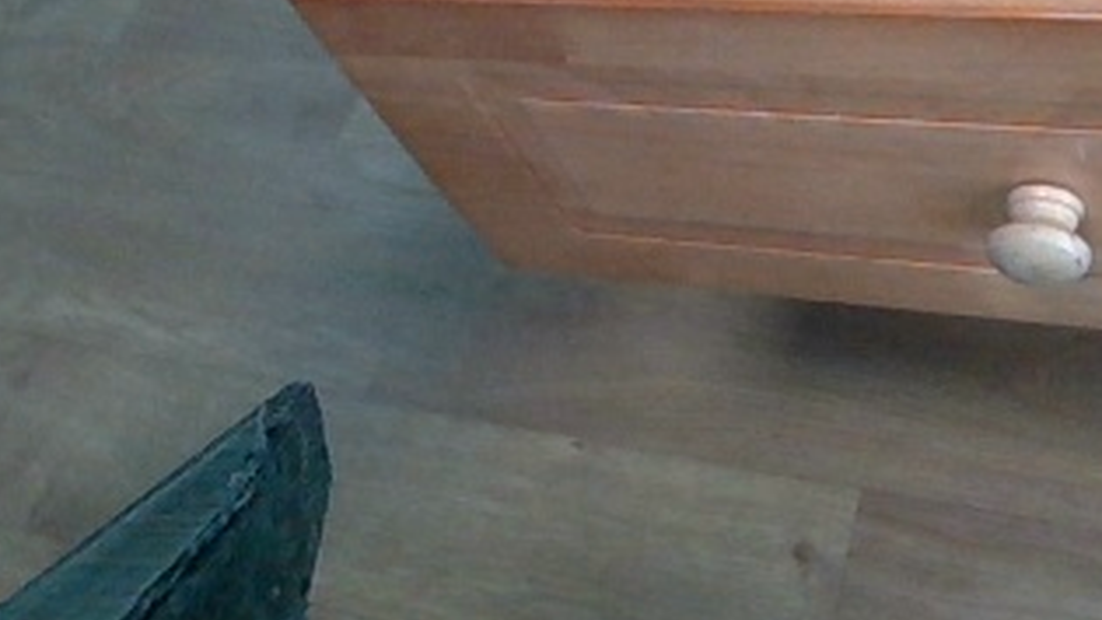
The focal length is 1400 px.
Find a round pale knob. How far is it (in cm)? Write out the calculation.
Location: (1040, 250)
Edges: (1039, 187), (1039, 285)
Span in pixels = 285 − 187 = 98 px
Physical span ≈ 2.3 cm
Distance from the camera = focal length × physical span ÷ span in pixels = 1400 × 2.3 ÷ 98 = 32.9 cm
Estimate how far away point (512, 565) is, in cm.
68.6
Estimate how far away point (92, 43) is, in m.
0.992
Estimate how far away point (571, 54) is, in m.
0.336
